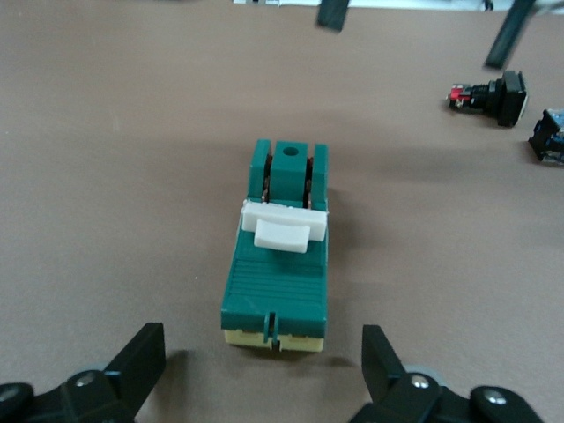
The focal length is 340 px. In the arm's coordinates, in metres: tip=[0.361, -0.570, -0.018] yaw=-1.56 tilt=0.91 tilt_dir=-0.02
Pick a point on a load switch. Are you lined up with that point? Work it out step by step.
Load switch: at (278, 265)
Spot straight below the gripper: (263, 344)
Error right in the image ≈ 0.006 m
Error up in the image ≈ 0.020 m
Image right, in the arm's axes = (cos(yaw), sin(yaw)) = (cos(-1.56), sin(-1.56)) = (0.011, -1.000)
Image up, in the arm's axes = (-sin(yaw), cos(yaw)) = (1.000, 0.011)
Move = error right × image right + error up × image up = 0.006 × (0.011, -1.000) + 0.020 × (1.000, 0.011) = (0.020, -0.006) m
New position = tip + move = (0.361, -0.570) + (0.020, -0.006) = (0.381, -0.576) m
Distance to move = √(0.020² + (-0.006)²) = 0.021 m
Lined up (within 0.02 m)? 0.021 ≥ 0.02, so no
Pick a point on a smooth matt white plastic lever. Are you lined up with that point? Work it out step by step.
Smooth matt white plastic lever: at (284, 225)
Spot straight below the gripper: (263, 344)
Error right in the image ≈ 0.008 m
Error up in the image ≈ 0.033 m
Image right, in the arm's axes = (cos(yaw), sin(yaw)) = (cos(-1.56), sin(-1.56)) = (0.011, -1.000)
Image up, in the arm's axes = (-sin(yaw), cos(yaw)) = (1.000, 0.011)
Move = error right × image right + error up × image up = 0.008 × (0.011, -1.000) + 0.033 × (1.000, 0.011) = (0.033, -0.008) m
New position = tip + move = (0.361, -0.570) + (0.033, -0.008) = (0.394, -0.578) m
Distance to move = √(0.033² + (-0.008)²) = 0.034 m
Lined up (within 0.02 m)? 0.034 ≥ 0.02, so no
